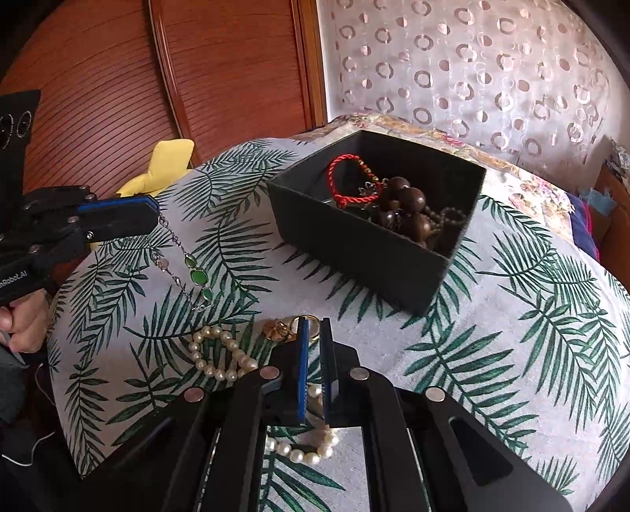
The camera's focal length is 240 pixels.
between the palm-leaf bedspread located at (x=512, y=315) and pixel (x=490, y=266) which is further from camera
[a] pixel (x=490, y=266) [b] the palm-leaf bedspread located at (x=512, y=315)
a
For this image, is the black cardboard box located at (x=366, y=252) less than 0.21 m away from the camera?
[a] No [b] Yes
b
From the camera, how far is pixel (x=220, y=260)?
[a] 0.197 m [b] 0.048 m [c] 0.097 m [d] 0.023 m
a
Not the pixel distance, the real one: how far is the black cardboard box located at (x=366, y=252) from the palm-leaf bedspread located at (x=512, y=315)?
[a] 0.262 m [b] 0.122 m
b
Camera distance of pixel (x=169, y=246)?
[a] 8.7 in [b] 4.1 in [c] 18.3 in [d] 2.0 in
a
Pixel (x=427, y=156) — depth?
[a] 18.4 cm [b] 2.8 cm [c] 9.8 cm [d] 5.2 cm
a
